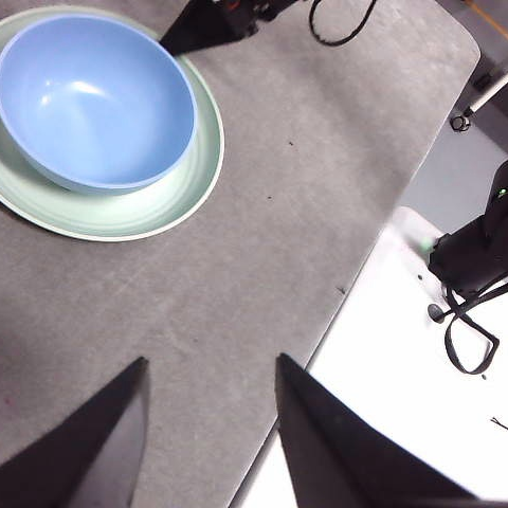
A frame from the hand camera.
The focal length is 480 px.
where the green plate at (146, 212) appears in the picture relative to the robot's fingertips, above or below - above
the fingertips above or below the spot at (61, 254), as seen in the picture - below
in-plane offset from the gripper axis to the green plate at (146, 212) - 55 mm left / 31 mm down
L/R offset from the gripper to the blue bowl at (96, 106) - 99 mm left
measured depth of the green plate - 380 mm
